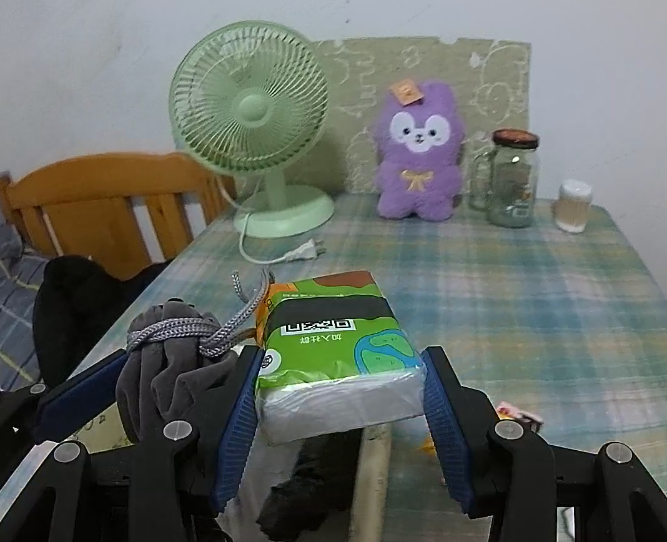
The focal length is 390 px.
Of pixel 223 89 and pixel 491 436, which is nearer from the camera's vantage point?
pixel 491 436

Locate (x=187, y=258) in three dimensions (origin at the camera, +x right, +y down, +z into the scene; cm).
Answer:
(-22.5, -1.8, 56.2)

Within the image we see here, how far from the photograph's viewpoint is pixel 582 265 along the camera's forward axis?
445 millimetres

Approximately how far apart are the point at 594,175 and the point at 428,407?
678 mm

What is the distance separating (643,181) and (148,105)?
100.3 centimetres

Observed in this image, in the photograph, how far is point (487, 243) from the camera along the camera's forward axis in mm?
517

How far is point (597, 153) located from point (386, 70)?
40.6 centimetres

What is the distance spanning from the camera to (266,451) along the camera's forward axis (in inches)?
10.93

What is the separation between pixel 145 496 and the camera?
58mm

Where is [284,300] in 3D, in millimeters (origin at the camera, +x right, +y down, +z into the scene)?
(-18, 11, 139)

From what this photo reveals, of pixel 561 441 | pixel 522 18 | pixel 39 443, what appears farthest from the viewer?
pixel 522 18

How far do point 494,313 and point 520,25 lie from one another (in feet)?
1.513

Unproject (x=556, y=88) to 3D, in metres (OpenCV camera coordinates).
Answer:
(0.371, -0.302, 0.510)

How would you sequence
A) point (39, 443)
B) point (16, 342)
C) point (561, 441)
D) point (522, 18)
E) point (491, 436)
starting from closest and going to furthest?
point (491, 436), point (39, 443), point (561, 441), point (522, 18), point (16, 342)

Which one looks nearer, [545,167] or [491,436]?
[491,436]

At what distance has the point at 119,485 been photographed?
0.064m

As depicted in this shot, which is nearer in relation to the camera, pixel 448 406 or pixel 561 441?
pixel 448 406

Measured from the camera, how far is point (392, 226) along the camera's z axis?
1.915ft

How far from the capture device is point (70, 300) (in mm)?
724

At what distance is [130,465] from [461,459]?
0.073m

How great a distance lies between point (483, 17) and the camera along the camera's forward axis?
18.91 inches

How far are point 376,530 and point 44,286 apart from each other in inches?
35.03

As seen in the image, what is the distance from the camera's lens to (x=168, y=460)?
68 mm
